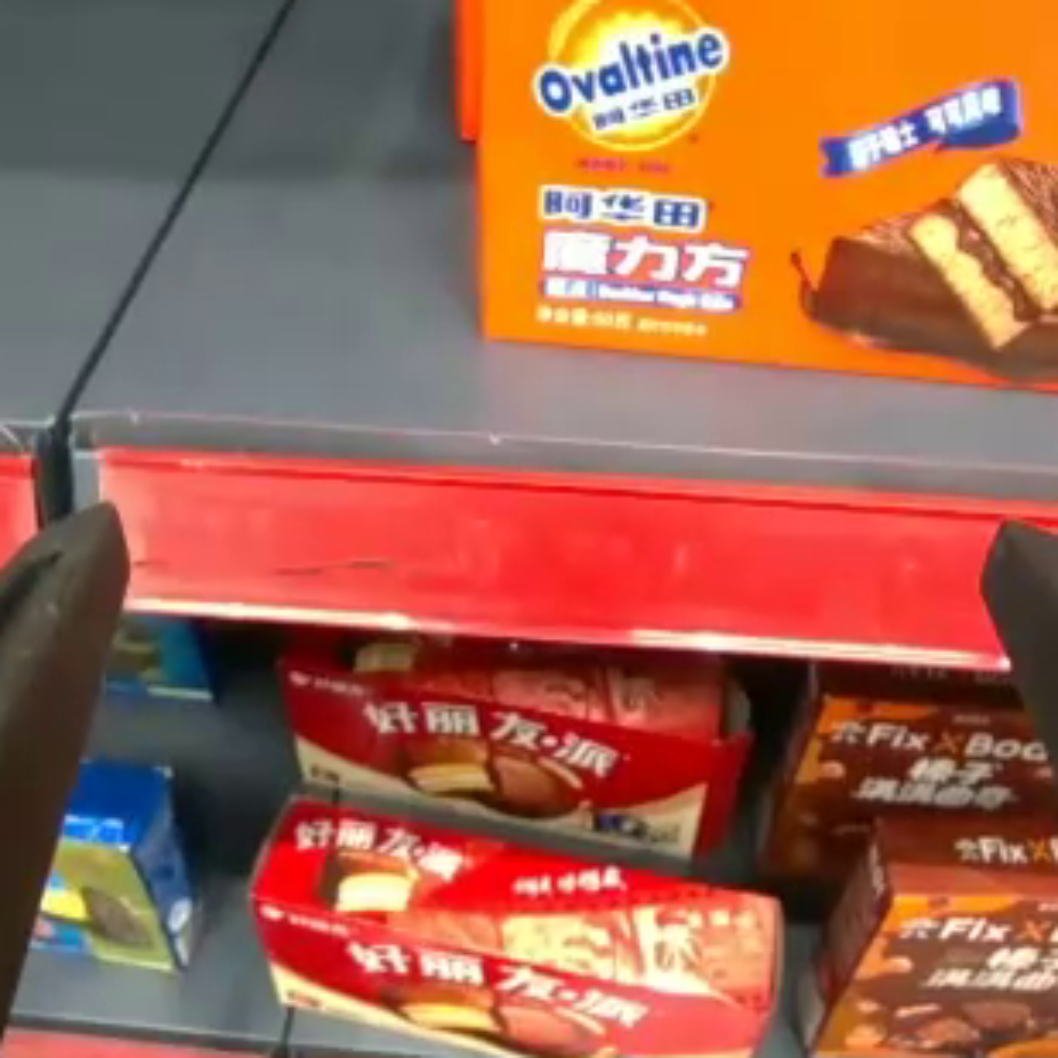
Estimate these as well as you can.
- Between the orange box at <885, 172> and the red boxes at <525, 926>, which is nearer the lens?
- the orange box
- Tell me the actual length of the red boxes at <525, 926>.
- 227 millimeters
